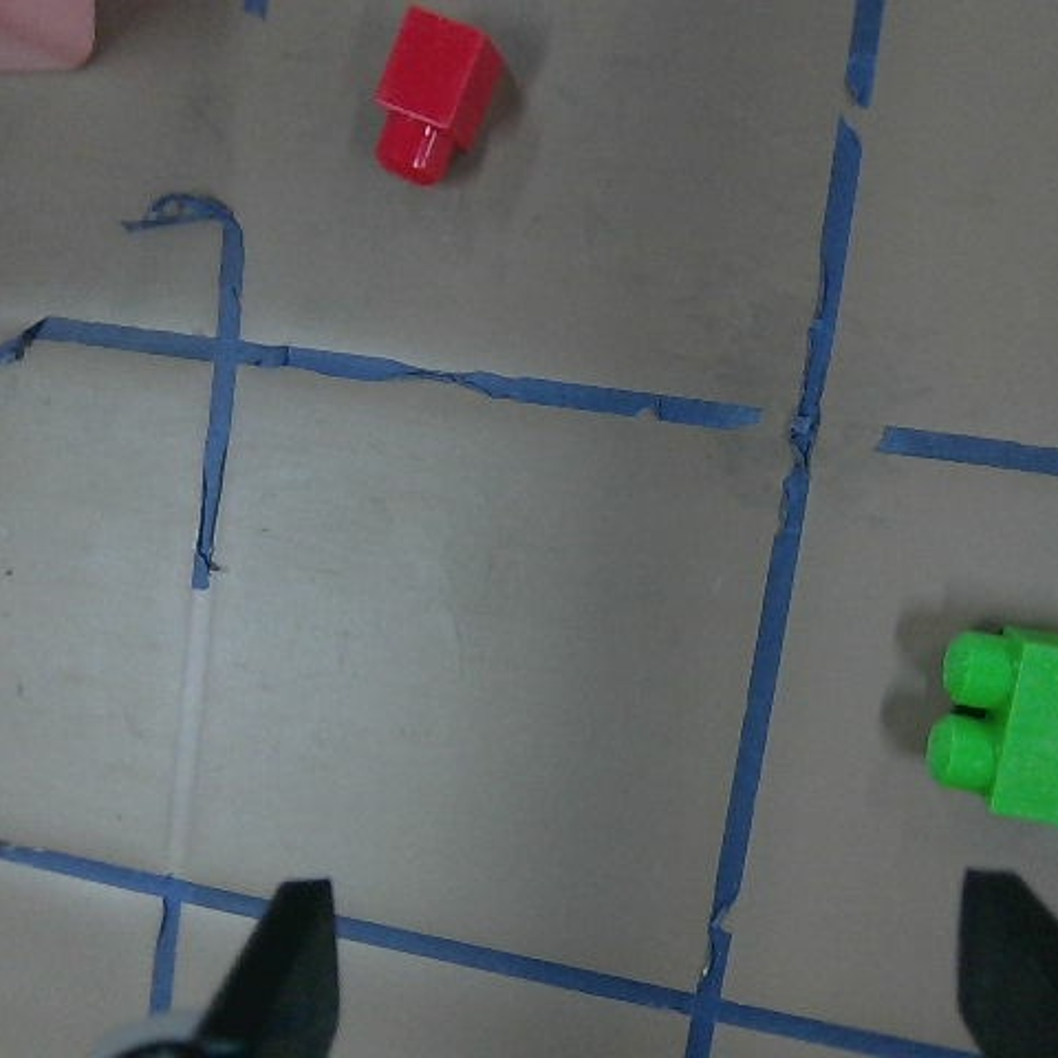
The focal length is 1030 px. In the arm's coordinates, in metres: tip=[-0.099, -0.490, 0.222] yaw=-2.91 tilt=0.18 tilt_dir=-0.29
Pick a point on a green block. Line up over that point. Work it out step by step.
Green block: pixel (1039, 748)
Where the gripper would land: (698, 658)
Error right in the picture ≈ 0.118 m
Error up in the picture ≈ -0.027 m
Picture right, in the arm's axes = (cos(yaw), sin(yaw)) = (cos(-2.91), sin(-2.91)) = (-0.973, -0.230)
Picture up, in the arm's axes = (-sin(yaw), cos(yaw)) = (0.230, -0.973)
Move = error right * picture right + error up * picture up = 0.118 * (-0.973, -0.230) + (-0.027) * (0.230, -0.973) = (-0.121, -0.001) m
New position = tip + move = (-0.099, -0.490) + (-0.121, -0.001) = (-0.220, -0.491) m
Length of the move = sqrt((-0.121)^2 + (-0.001)^2) = 0.121 m
Lined up already (within 0.02 m)? 0.121 >= 0.02, so no
